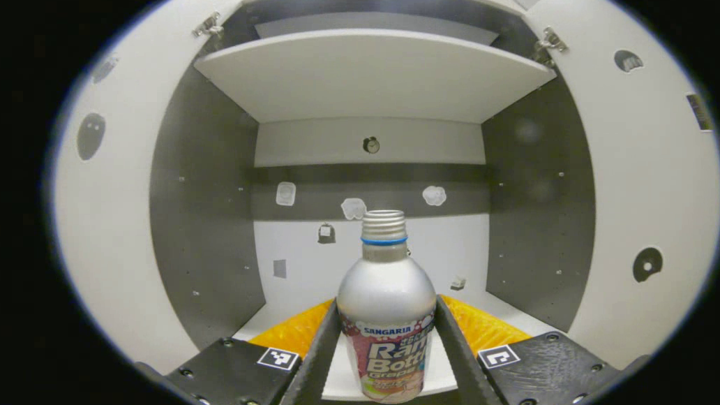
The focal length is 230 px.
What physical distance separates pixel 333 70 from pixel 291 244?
0.337m

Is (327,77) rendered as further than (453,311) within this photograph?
Yes

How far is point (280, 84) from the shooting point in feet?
0.937

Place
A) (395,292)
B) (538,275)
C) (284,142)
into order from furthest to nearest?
1. (284,142)
2. (538,275)
3. (395,292)

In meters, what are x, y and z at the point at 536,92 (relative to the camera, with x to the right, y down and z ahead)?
(0.269, -0.200, 0.226)

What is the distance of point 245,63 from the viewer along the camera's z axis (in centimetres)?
21.4

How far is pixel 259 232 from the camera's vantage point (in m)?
0.399

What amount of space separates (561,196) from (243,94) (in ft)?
1.695

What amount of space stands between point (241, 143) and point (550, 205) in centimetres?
51.6

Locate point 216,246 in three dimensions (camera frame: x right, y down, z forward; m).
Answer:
(-0.214, 0.072, 0.274)

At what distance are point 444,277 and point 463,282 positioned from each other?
0.165 ft

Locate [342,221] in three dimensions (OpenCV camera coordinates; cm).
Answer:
(-3.3, 3.8, 40.5)

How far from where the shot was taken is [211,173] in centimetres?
26.7

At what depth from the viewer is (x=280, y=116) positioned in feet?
1.297

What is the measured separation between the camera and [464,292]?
404 mm

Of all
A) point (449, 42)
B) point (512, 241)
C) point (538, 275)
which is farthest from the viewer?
point (512, 241)

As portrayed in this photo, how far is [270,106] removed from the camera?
349mm

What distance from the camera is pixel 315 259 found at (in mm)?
401

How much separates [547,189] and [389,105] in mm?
314

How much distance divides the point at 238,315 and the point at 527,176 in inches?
21.55

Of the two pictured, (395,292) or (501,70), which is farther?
(501,70)

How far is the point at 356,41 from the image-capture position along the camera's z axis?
0.196 metres

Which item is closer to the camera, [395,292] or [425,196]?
[395,292]
